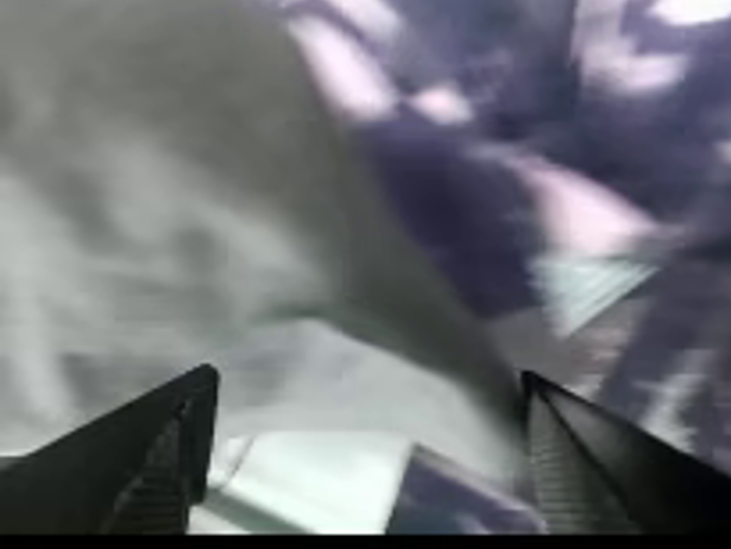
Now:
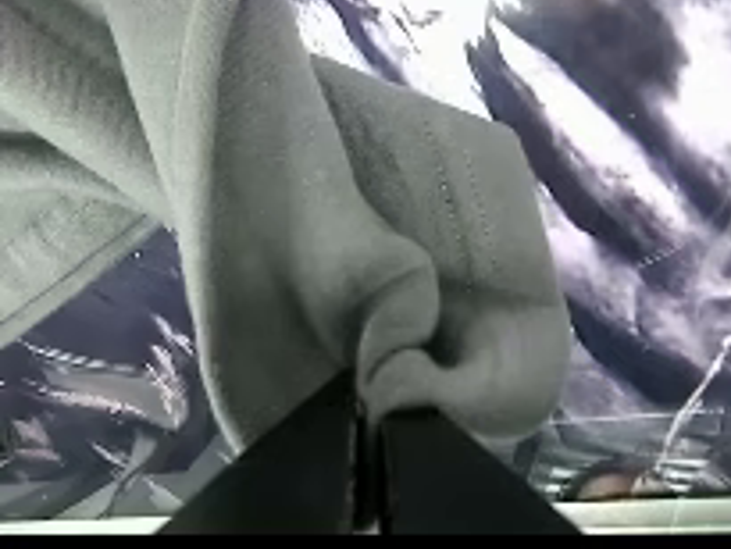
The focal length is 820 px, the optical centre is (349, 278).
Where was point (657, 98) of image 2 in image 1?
out of view
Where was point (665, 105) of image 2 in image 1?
out of view
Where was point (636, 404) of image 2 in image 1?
out of view
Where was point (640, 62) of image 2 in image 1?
out of view
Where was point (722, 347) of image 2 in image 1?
out of view
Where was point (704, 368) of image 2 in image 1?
out of view
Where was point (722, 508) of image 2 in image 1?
out of view
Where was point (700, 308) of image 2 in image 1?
out of view
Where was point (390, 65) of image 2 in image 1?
out of view
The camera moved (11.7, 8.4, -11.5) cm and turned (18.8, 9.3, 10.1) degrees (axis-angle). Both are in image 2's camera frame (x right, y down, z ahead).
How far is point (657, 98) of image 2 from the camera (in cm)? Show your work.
Same point in image 1: out of view, so can't triangulate
Depth ≈ 19.6 cm
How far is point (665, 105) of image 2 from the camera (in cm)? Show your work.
Same point in image 1: out of view, so can't triangulate
Depth ≈ 19.6 cm
